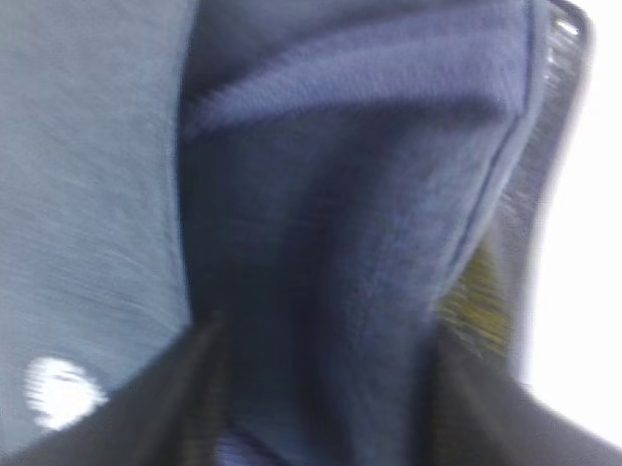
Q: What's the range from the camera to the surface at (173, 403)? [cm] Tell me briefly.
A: The surface at (173, 403) sits 8.0 cm from the camera.
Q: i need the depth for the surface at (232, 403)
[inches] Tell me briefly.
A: In this image, the depth of the surface at (232, 403) is roughly 4.6 in.
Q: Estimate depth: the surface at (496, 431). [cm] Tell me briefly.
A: Seen from the camera, the surface at (496, 431) lies at a depth of 7.2 cm.
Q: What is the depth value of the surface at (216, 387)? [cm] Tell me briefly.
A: The range from the camera to the surface at (216, 387) is 10.7 cm.
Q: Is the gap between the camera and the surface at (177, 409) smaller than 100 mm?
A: Yep
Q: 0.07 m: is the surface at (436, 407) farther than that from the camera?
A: Yep
